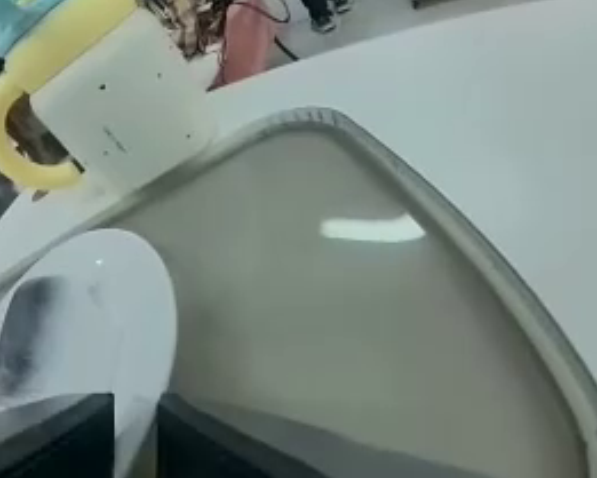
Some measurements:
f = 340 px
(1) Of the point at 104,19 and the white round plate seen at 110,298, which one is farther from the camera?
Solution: The point at 104,19
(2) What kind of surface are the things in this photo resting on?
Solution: A white tabletop
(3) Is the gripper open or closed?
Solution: The gripper looks slightly open, with a gap between its dark fingertips.
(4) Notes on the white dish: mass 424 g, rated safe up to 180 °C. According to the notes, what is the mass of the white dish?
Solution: The white dish has a mass of 424 g.
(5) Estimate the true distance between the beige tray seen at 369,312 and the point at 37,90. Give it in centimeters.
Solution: 23.0 cm
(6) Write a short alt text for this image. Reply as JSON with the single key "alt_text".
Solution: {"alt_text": "Wrist camera view of a white dish on a greyish-beige tray, with a yellow-handled mug nearby"}
